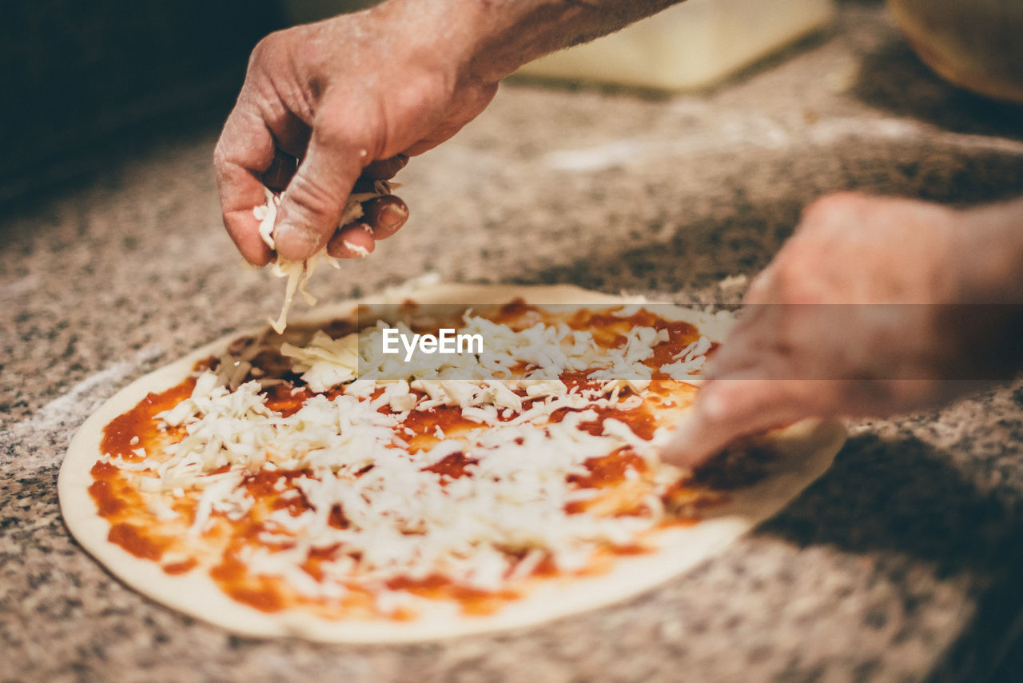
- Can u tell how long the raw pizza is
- 32.7 centimetres
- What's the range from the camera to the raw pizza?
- 40.6 centimetres
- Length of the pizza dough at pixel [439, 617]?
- 28.9 centimetres
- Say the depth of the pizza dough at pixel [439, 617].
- 34.4 centimetres
